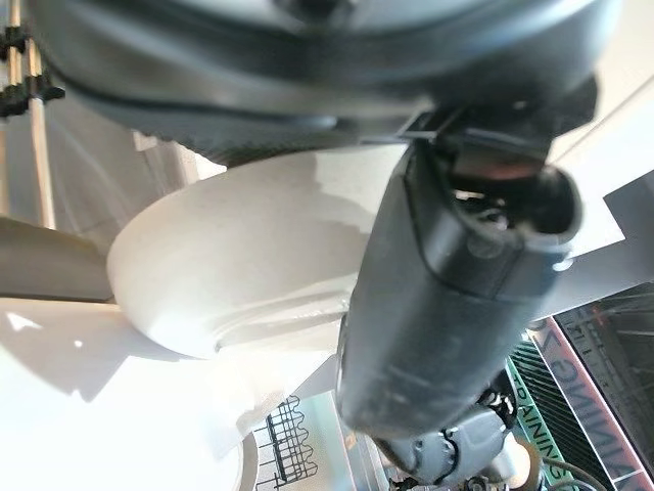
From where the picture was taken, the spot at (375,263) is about 7 cm away.
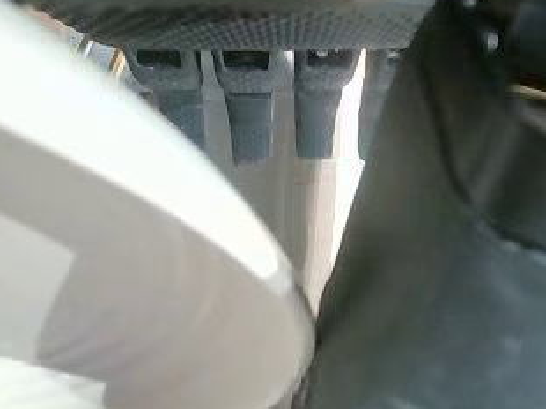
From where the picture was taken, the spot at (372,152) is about 7 cm away.
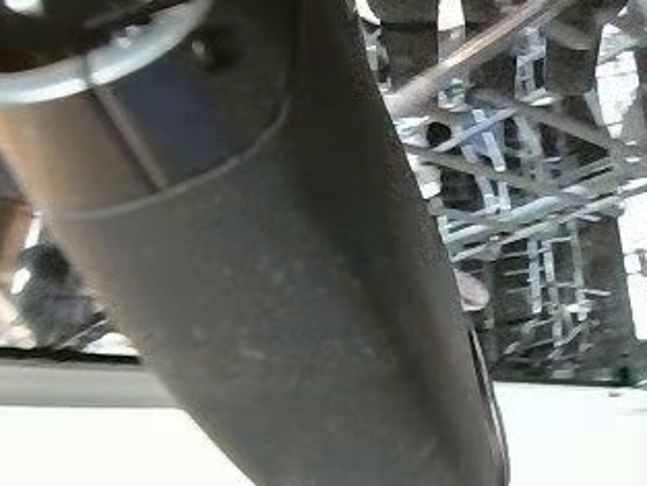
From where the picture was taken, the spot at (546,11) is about 12 cm away.
